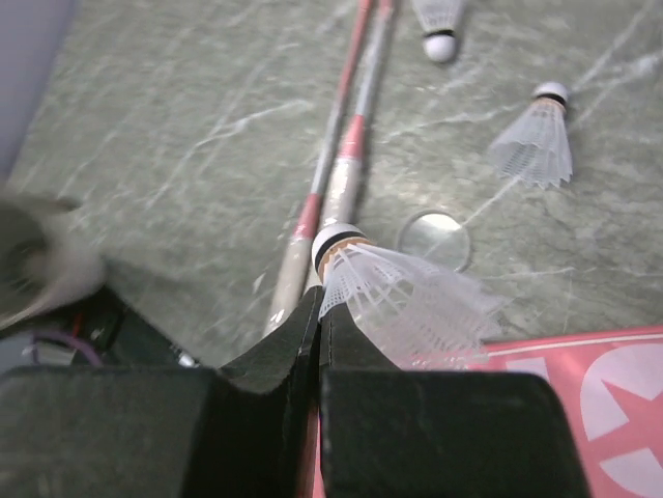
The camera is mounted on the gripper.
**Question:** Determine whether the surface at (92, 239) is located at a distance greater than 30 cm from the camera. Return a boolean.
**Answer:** True

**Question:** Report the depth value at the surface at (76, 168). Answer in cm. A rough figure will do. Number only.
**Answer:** 58

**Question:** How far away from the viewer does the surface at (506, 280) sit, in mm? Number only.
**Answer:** 339

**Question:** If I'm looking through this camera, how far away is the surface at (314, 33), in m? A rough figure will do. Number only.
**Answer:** 0.44

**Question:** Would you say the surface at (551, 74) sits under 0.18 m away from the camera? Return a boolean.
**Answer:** False

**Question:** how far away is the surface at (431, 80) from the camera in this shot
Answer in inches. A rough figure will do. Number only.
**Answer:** 15

